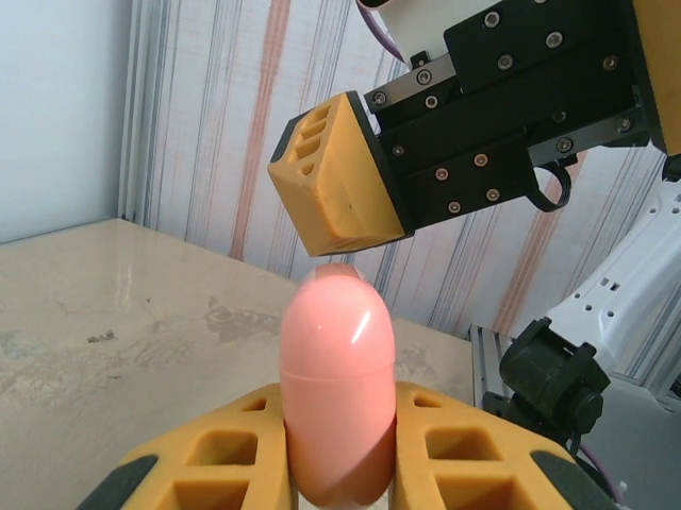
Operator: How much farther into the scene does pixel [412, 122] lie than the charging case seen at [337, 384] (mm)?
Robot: 98 millimeters.
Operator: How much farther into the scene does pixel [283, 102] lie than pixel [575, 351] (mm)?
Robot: 361 millimeters.
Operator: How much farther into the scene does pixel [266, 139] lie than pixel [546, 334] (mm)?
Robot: 364 millimeters.
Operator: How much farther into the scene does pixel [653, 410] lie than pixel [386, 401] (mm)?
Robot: 549 millimeters.
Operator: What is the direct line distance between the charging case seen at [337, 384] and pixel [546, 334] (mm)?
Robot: 399 millimeters.
